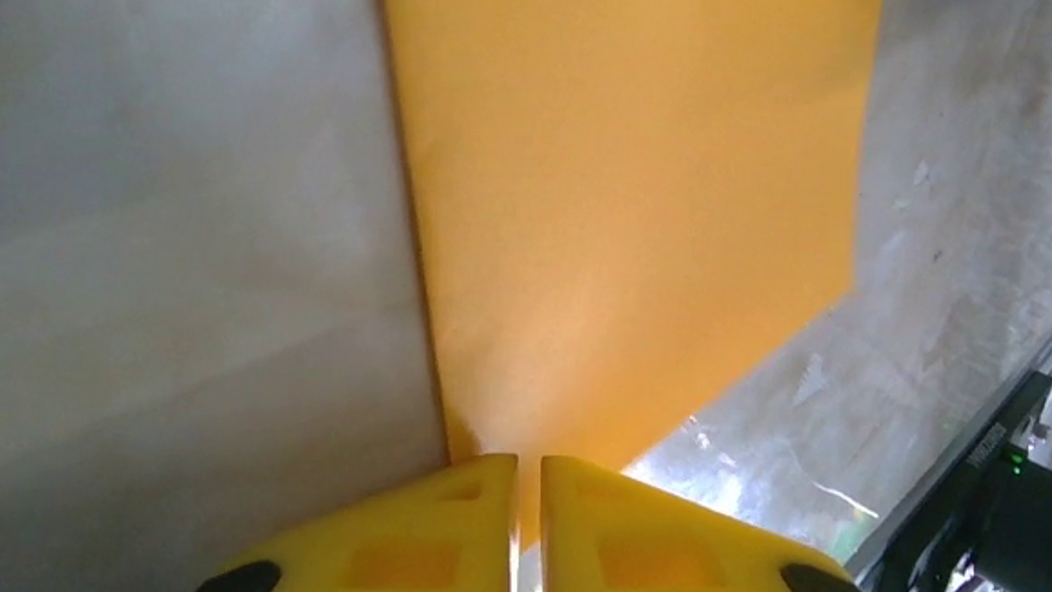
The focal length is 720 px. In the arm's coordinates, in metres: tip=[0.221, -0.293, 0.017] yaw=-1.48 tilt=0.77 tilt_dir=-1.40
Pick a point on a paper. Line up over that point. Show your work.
Paper: at (630, 113)
Spot straight below the gripper: (507, 472)
Offset right in the image ≈ 0.020 m
Offset up in the image ≈ 0.045 m
Image right, in the arm's axes = (cos(yaw), sin(yaw)) = (cos(-1.48), sin(-1.48)) = (0.091, -0.996)
Image up, in the arm's axes = (-sin(yaw), cos(yaw)) = (0.996, 0.091)
Move = offset right * image right + offset up * image up = 0.020 * (0.091, -0.996) + 0.045 * (0.996, 0.091) = (0.047, -0.016) m
New position = tip + move = (0.221, -0.293) + (0.047, -0.016) = (0.268, -0.309) m
Length of the move = sqrt(0.047^2 + (-0.016)^2) = 0.050 m
Lined up already (within 0.02 m)? 0.050 >= 0.02, so no
